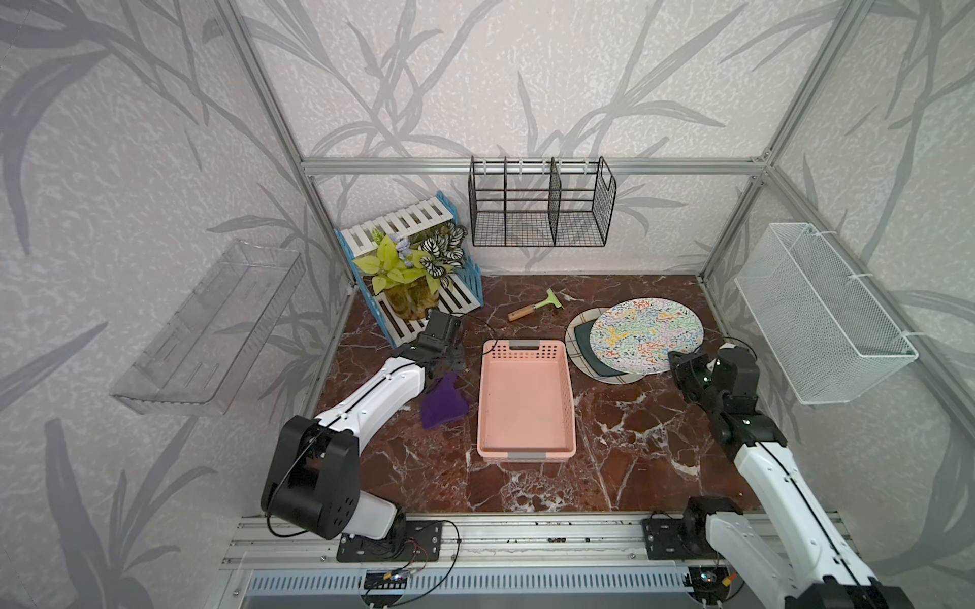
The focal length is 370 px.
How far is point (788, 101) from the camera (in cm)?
86.2
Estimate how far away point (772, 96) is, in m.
0.852
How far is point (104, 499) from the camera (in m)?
0.525
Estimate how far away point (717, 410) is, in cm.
61.3
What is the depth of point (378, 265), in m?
0.892
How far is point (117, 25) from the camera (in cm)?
53.7
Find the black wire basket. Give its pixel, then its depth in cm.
(512, 202), 107.0 cm
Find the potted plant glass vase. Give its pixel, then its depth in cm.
(409, 271), 93.2 cm
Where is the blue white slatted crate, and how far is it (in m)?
(353, 239), 0.927 m
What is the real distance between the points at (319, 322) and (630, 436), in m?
0.910
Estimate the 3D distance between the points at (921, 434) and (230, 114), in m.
1.393
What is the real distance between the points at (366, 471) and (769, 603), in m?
0.753
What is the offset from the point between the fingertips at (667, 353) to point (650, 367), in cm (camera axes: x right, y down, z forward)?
-4.3, 2.7, -1.5
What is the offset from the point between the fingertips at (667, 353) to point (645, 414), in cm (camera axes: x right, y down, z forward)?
-1.1, 16.4, 10.4
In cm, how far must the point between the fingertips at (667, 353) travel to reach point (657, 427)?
21.0
